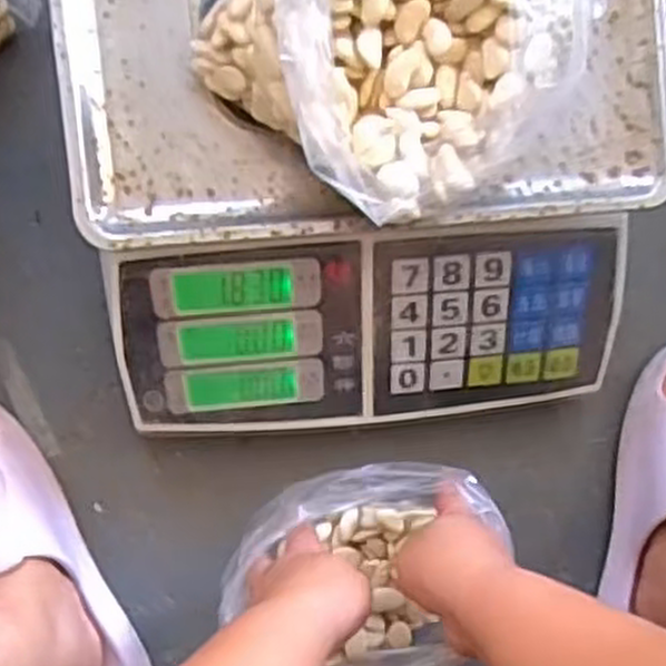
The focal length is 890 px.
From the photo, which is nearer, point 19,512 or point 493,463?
point 19,512

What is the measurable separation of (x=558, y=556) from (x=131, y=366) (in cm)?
32.4

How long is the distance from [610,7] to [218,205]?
24.9 cm

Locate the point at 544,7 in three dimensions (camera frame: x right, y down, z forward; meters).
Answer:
(0.105, -0.156, 0.486)

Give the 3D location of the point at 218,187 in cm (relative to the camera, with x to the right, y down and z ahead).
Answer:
(-6.3, -7.5, 51.6)

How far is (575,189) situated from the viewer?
0.532 metres

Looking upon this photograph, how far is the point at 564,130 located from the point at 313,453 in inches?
10.14

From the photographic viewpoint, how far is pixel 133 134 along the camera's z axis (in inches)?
20.32

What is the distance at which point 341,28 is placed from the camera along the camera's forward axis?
0.479 meters

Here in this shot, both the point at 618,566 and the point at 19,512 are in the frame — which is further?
the point at 618,566

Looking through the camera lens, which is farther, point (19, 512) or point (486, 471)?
point (486, 471)

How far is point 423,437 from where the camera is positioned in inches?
24.73

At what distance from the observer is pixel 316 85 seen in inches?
18.32

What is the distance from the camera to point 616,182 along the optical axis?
533 millimetres

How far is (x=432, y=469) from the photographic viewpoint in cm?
51.7

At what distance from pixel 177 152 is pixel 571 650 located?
0.337 metres

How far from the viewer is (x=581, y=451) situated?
62.8cm

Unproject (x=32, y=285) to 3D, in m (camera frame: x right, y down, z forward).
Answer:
(-0.194, -0.027, 0.592)

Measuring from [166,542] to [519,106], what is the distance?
0.347 meters

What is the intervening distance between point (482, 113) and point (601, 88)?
0.327 feet

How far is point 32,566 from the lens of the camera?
510 millimetres
